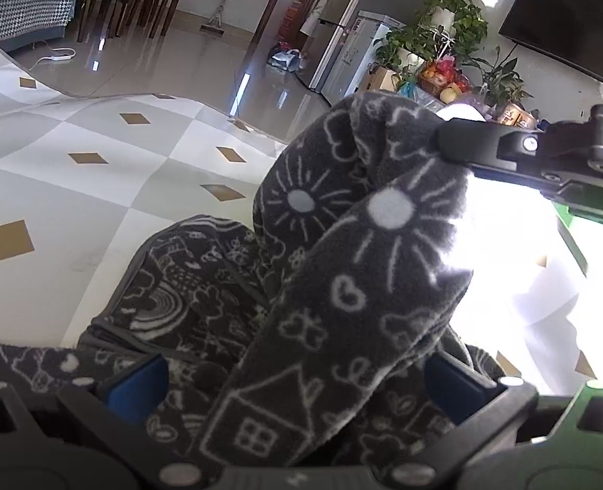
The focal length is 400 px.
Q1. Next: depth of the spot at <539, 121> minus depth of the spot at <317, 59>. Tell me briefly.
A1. My estimate is -140 centimeters.

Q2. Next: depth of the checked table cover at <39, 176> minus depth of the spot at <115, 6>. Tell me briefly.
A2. My estimate is -169 centimeters.

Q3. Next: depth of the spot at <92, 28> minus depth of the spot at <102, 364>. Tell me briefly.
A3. My estimate is 178 centimeters.

